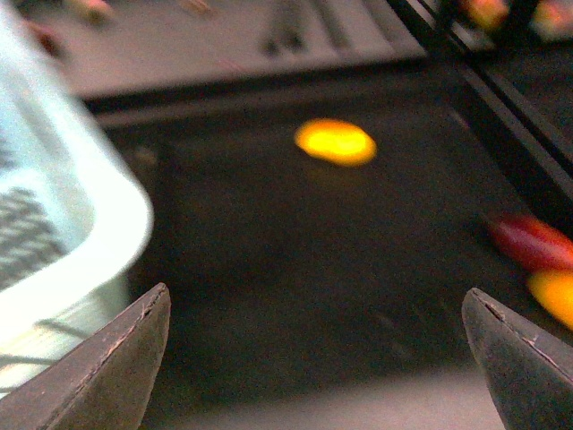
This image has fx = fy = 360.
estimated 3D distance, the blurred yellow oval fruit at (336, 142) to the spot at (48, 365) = 21.5 inches.
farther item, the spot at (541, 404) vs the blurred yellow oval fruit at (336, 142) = The blurred yellow oval fruit at (336, 142).
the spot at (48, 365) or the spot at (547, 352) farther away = The spot at (48, 365).
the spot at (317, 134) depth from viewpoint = 25.9 inches.
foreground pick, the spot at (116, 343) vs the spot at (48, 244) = The spot at (116, 343).
